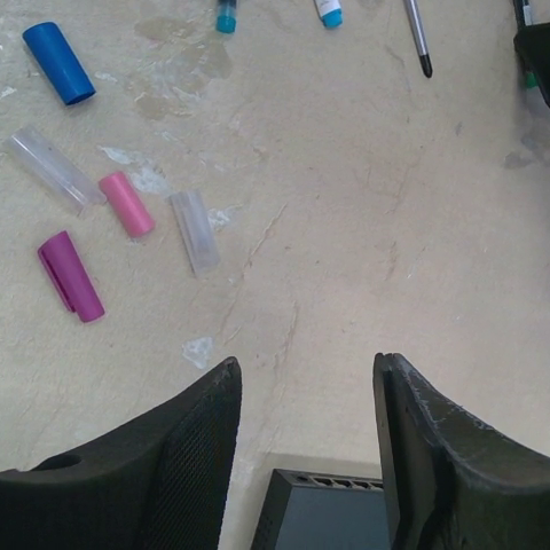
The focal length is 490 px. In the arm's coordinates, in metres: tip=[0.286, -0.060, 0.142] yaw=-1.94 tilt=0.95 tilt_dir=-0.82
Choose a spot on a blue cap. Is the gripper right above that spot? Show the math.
Blue cap: pixel (46, 42)
Going straight down, the gripper lands at: (195, 320)
Error right in the image ~ -0.068 m
Error up in the image ~ 0.121 m
Image right, in the arm's axes = (cos(yaw), sin(yaw)) = (cos(-1.94), sin(-1.94)) = (-0.361, -0.933)
Image up, in the arm's axes = (-sin(yaw), cos(yaw)) = (0.933, -0.361)
Move = error right * image right + error up * image up = -0.068 * (-0.361, -0.933) + 0.121 * (0.933, -0.361) = (0.137, 0.020) m
Goal = tip + move = (0.286, -0.060) + (0.137, 0.020) = (0.423, -0.040) m
Length of the move = sqrt(0.137**2 + 0.020**2) = 0.138 m
Lined up (within 0.02 m)? 0.138 >= 0.02, so no
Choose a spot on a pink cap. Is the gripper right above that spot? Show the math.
Pink cap: pixel (123, 199)
Going straight down, the gripper lands at: (195, 320)
Error right in the image ~ -0.038 m
Error up in the image ~ 0.059 m
Image right, in the arm's axes = (cos(yaw), sin(yaw)) = (cos(-1.94), sin(-1.94)) = (-0.361, -0.933)
Image up, in the arm's axes = (-sin(yaw), cos(yaw)) = (0.933, -0.361)
Move = error right * image right + error up * image up = -0.038 * (-0.361, -0.933) + 0.059 * (0.933, -0.361) = (0.069, 0.014) m
Goal = tip + move = (0.286, -0.060) + (0.069, 0.014) = (0.355, -0.046) m
Length of the move = sqrt(0.069**2 + 0.014**2) = 0.070 m
Lined up (within 0.02 m)? 0.070 >= 0.02, so no
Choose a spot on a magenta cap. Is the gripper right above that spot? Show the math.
Magenta cap: pixel (60, 258)
Going straight down, the gripper lands at: (195, 320)
Error right in the image ~ -0.064 m
Error up in the image ~ 0.031 m
Image right, in the arm's axes = (cos(yaw), sin(yaw)) = (cos(-1.94), sin(-1.94)) = (-0.361, -0.933)
Image up, in the arm's axes = (-sin(yaw), cos(yaw)) = (0.933, -0.361)
Move = error right * image right + error up * image up = -0.064 * (-0.361, -0.933) + 0.031 * (0.933, -0.361) = (0.052, 0.049) m
Goal = tip + move = (0.286, -0.060) + (0.052, 0.049) = (0.338, -0.011) m
Length of the move = sqrt(0.052**2 + 0.049**2) = 0.071 m
Lined up (within 0.02 m)? 0.071 >= 0.02, so no
